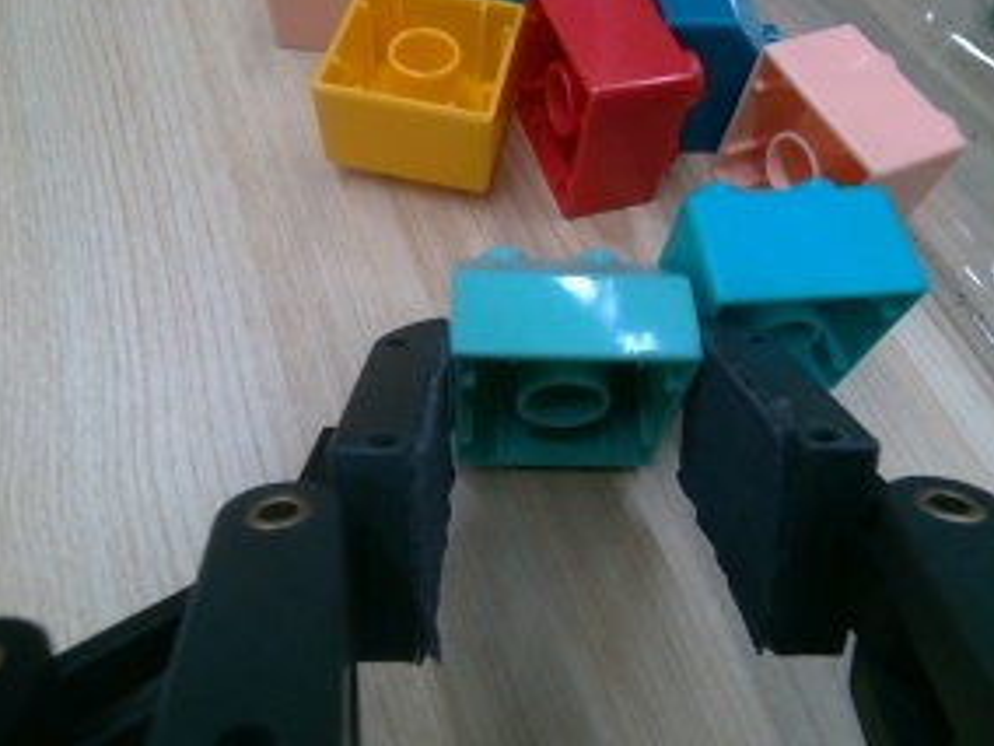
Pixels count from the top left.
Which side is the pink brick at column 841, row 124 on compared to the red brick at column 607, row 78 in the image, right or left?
right
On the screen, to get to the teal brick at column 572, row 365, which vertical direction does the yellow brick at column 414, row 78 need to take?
down
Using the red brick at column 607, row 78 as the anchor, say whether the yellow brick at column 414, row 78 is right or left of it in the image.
left
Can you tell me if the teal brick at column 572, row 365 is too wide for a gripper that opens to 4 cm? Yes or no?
no
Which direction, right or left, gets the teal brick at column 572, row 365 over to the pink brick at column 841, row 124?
right
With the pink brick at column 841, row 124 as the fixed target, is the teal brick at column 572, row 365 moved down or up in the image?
up
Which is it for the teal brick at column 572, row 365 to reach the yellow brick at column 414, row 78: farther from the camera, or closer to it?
farther
